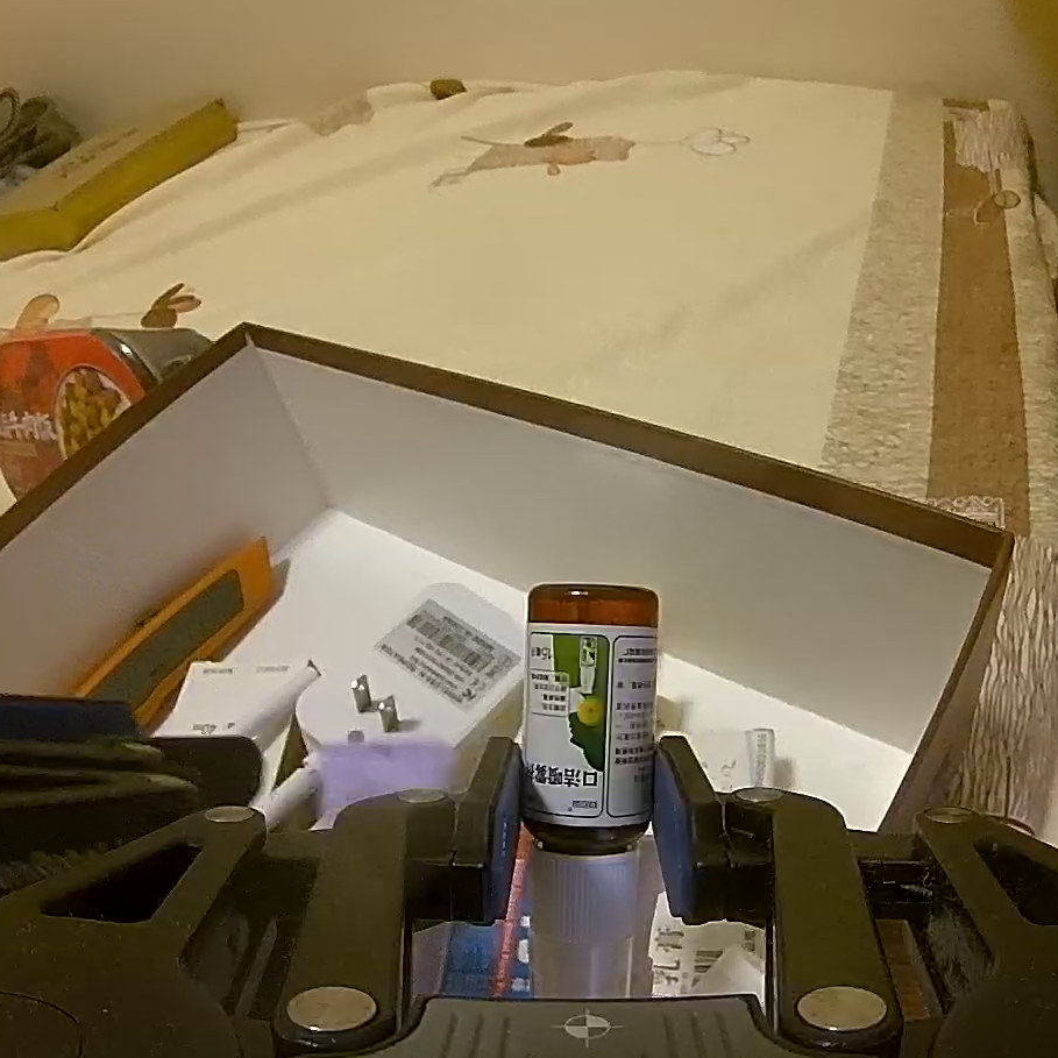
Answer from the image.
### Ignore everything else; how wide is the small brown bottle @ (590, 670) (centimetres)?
2.0 cm.

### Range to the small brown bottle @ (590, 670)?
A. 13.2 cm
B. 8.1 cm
A

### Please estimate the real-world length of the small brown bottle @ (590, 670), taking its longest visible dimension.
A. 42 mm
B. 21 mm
A

